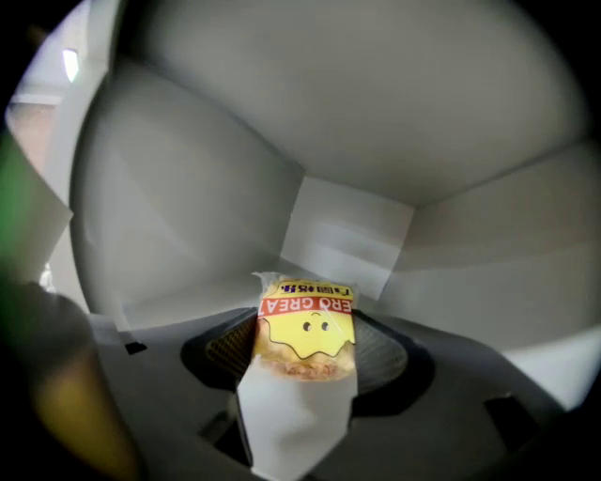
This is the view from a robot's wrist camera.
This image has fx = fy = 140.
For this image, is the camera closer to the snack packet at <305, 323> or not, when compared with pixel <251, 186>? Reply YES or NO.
YES
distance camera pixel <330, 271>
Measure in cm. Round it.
35
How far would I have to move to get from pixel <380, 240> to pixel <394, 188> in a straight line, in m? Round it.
0.13
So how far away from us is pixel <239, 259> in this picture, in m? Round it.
0.25
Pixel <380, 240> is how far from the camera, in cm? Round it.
30
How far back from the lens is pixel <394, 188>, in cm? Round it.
21
